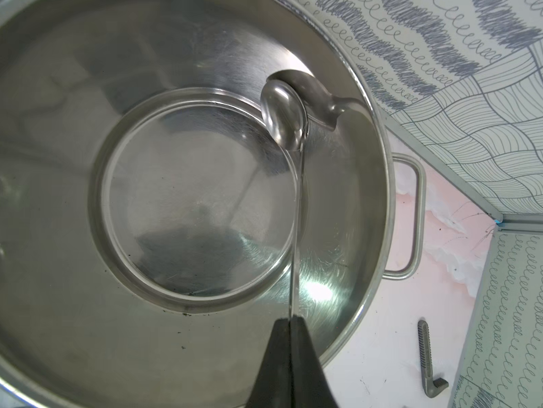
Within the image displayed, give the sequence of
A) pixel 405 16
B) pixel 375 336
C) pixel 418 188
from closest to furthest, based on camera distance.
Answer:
pixel 418 188 → pixel 405 16 → pixel 375 336

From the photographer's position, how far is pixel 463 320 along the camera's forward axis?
0.429 m

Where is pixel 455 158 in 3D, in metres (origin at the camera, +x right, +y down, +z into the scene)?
(0.365, -0.083, 0.424)

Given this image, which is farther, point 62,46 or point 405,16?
point 405,16

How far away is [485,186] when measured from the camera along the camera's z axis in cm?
45.3

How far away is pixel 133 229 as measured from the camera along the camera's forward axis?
0.275 meters

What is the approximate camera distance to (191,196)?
296mm

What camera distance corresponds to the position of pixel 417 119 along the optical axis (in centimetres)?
38.8

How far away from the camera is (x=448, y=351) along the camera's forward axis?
415 mm

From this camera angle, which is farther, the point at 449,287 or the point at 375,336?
the point at 449,287

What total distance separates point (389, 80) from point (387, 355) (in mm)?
422

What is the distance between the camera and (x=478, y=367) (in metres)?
0.456

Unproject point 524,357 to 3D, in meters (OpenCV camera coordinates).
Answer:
(0.479, 0.270, 0.402)

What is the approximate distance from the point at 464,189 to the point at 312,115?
1.470 ft

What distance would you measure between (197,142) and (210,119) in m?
0.032

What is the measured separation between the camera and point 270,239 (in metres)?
0.321

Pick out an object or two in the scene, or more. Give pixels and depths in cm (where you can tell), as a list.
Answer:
- pot (52,88)
- spoon (282,113): 22.8 cm

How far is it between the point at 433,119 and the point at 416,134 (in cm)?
4.9
